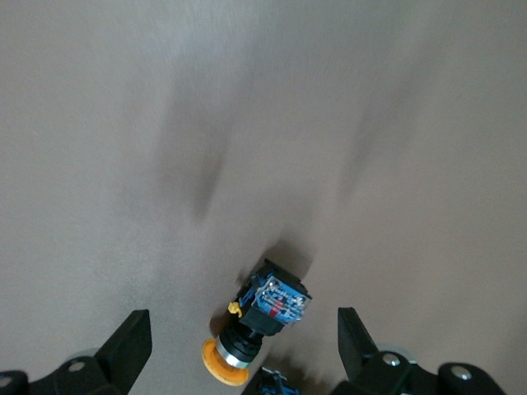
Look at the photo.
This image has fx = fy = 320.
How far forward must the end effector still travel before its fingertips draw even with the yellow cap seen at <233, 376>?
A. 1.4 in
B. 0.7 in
A. 1.4 in
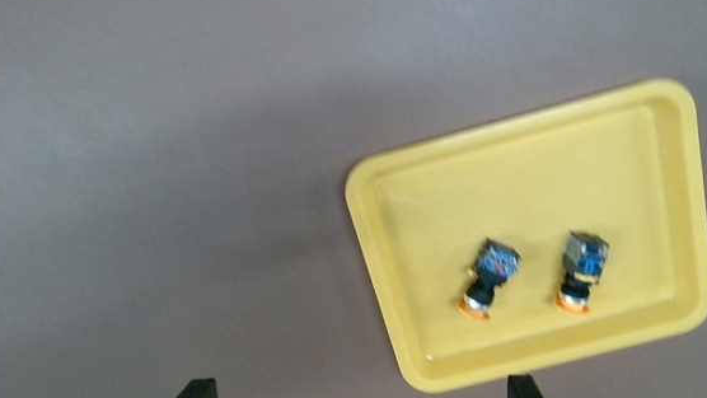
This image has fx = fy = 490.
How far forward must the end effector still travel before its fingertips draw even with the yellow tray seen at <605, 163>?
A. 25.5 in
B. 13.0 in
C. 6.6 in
B. 13.0 in
